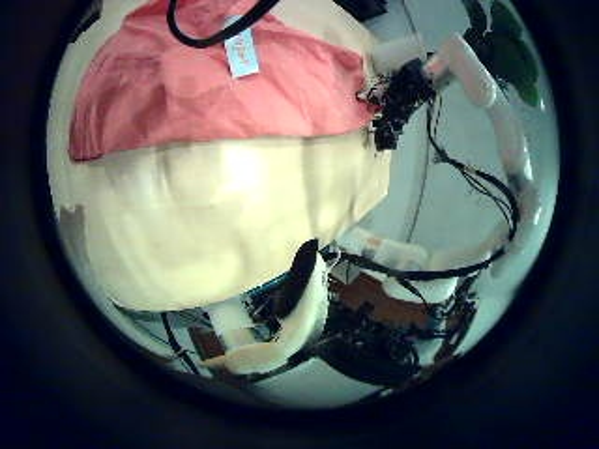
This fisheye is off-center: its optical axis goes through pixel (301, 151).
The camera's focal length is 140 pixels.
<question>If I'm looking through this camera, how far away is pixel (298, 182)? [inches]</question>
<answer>11.1</answer>
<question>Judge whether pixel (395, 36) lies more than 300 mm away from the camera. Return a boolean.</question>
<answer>true</answer>
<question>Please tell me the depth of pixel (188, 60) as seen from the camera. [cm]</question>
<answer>12.1</answer>
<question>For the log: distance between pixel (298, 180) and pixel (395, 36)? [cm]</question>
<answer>136.0</answer>
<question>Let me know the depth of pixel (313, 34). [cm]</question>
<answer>27.2</answer>
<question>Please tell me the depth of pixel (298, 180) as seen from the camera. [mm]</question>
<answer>282</answer>
